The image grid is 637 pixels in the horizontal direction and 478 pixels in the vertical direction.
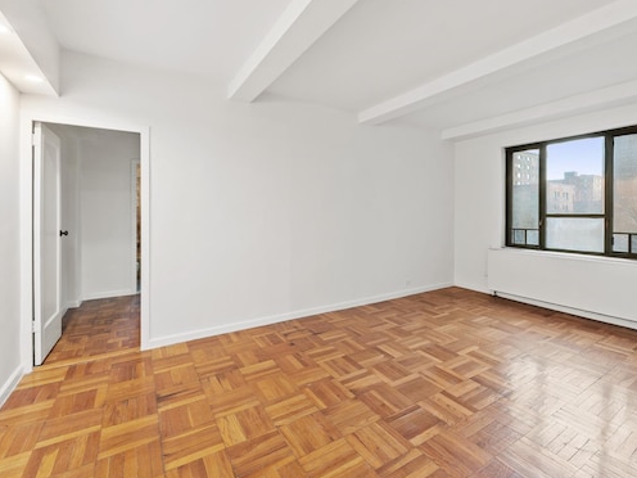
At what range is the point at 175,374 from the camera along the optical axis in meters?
3.01

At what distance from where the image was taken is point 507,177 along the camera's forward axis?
5.02 m

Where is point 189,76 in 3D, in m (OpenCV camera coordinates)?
(-1.24, -1.58, 3.56)

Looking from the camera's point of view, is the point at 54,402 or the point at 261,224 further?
the point at 261,224

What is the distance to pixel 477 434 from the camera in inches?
81.4

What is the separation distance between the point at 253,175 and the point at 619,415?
366 centimetres

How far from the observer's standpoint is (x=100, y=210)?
5387 mm

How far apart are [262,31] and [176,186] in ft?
5.51

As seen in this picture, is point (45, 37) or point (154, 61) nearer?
point (45, 37)

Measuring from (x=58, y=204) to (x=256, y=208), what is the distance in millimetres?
1844

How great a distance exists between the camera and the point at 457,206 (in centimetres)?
566

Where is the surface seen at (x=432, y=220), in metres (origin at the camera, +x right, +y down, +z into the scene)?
(1.80, -0.30, 5.43)

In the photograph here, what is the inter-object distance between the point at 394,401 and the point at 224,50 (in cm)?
302

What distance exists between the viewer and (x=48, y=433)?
234cm

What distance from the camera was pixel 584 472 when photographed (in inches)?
68.9

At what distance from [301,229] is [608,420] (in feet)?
10.6

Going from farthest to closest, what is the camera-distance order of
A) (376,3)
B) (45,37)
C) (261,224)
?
(261,224), (45,37), (376,3)

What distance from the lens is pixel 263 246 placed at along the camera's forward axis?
13.3 feet

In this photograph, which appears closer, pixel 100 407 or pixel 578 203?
pixel 100 407

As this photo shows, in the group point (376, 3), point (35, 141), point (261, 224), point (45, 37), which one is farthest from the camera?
point (261, 224)

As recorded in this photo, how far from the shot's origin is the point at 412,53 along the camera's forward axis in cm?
282

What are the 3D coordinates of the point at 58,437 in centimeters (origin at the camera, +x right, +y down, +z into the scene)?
(-151, 116, 230)

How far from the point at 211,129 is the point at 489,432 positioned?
137 inches
